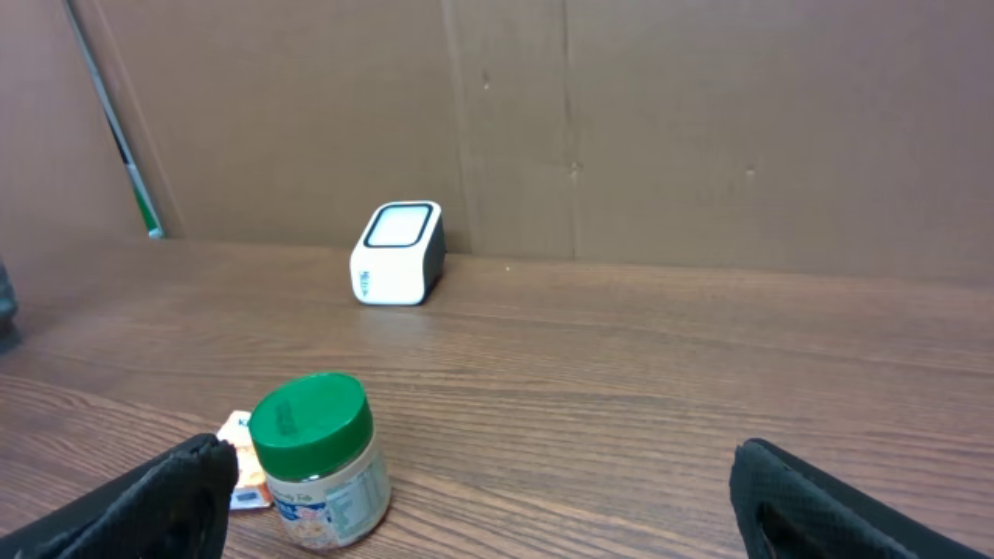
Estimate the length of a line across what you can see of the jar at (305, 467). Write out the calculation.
Physical span ≈ 5.9 cm
Opposite edges: (267, 479), (377, 445)
Apparent span = √((377 - 267)² + (479 - 445)²) = 115 px
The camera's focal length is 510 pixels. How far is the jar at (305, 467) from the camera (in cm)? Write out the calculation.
Distance from the camera = focal length · physical span / apparent span = 510 · 5.9 / 115 = 26.2 cm
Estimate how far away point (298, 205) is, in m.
0.811
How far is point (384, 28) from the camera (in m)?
0.623
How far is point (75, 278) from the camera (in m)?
0.787
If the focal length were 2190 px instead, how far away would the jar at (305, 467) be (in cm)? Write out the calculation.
Distance from the camera = focal length · physical span / apparent span = 2190 · 5.9 / 115 = 112.4 cm
